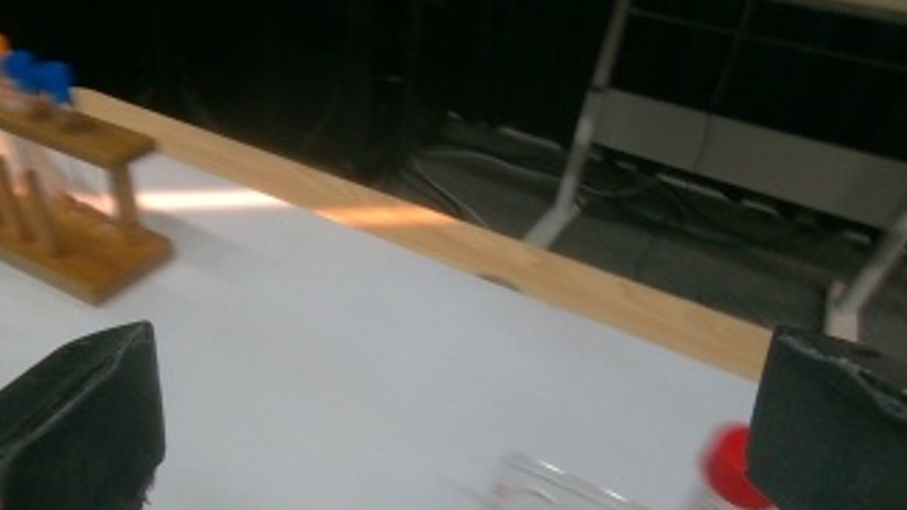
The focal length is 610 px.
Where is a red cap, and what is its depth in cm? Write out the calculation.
Position in the image: (723, 460)
Endpoints: (720, 430), (743, 508)
Size in pixels = √((743 - 720)² + (508 - 430)²) = 81 px
Physical size ≈ 2.0 cm
Distance = focal length × physical size / size in pixels = 610 × 2.0 / 81 = 15.1 cm
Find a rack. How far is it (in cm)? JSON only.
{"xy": [88, 250], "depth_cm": 38.7}
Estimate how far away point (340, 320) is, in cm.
37.9
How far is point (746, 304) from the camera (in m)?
1.546
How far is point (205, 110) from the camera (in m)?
1.665
